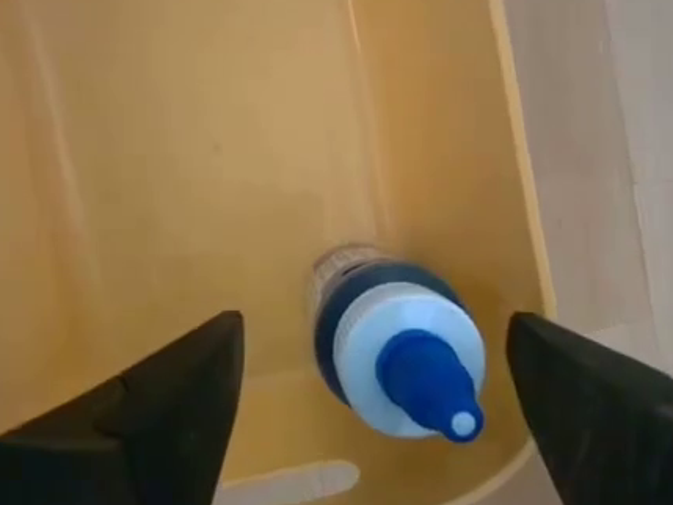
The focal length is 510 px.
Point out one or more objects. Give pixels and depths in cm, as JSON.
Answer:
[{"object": "tray", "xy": [11, 167], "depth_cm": 15.0}]

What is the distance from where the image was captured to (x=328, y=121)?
0.184m

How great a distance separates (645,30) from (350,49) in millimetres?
115

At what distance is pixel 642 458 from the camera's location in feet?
0.230

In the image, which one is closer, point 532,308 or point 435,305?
point 435,305

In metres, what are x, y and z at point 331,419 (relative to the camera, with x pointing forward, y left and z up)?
(0.158, 0.002, -0.052)

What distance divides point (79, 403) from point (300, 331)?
0.124 meters

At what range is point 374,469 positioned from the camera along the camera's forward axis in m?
0.127

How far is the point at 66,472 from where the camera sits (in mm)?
47

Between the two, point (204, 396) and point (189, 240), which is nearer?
point (204, 396)

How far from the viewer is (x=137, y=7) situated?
0.175 metres

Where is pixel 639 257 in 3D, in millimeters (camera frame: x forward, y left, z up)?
(202, -118, -2)

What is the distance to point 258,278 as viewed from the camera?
7.25 inches

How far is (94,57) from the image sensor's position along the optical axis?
0.573 feet

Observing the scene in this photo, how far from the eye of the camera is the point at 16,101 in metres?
0.161

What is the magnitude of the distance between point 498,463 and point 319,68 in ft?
0.454

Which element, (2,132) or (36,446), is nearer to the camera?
(36,446)

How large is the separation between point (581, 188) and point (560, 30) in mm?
60
